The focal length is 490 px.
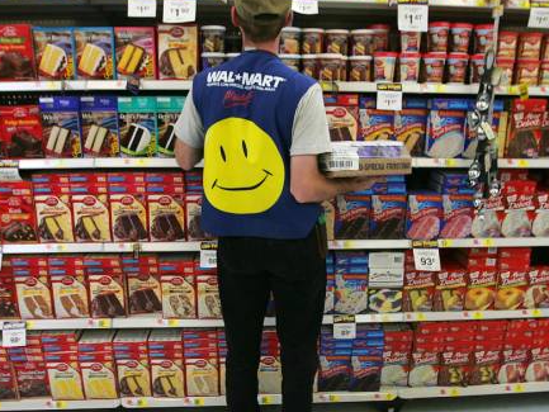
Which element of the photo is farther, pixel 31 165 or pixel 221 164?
pixel 31 165

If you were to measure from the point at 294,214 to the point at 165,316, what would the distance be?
1.07 metres

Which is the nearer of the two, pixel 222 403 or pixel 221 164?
pixel 221 164

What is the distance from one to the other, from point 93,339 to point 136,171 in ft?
2.83

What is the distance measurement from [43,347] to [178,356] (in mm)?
650

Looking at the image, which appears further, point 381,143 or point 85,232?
point 85,232

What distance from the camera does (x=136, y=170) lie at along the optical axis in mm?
2427

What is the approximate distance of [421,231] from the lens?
7.67 feet

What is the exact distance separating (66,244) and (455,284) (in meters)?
1.90

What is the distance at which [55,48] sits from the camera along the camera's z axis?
2169mm

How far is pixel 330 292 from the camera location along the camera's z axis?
235cm

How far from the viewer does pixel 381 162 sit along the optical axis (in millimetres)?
1659

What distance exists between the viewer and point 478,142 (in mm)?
2187

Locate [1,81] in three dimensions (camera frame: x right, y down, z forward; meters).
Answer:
(-1.19, -0.54, 2.18)

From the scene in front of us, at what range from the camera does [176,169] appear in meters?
2.36

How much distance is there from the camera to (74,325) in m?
2.35

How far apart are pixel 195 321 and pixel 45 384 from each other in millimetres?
826

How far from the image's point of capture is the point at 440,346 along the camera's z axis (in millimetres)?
2456

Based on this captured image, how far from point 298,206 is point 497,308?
1.43 meters

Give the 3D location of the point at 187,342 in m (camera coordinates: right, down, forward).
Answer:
(-0.43, 0.68, 2.38)

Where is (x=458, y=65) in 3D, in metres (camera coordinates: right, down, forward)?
(0.83, -0.63, 2.21)
